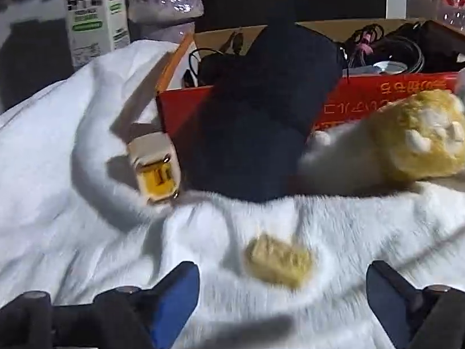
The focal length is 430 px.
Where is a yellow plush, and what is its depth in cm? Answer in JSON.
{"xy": [424, 137], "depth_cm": 23.7}
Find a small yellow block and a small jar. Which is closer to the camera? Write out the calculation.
Small yellow block: at (280, 260), depth ≈ 22.9 cm
Small jar: at (156, 167), depth ≈ 29.3 cm
Depths: 22.9 < 29.3
Answer: small yellow block
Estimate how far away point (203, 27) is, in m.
0.623
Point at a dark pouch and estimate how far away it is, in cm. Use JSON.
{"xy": [264, 113], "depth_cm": 28.5}
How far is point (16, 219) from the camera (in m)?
0.284
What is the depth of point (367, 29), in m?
0.498
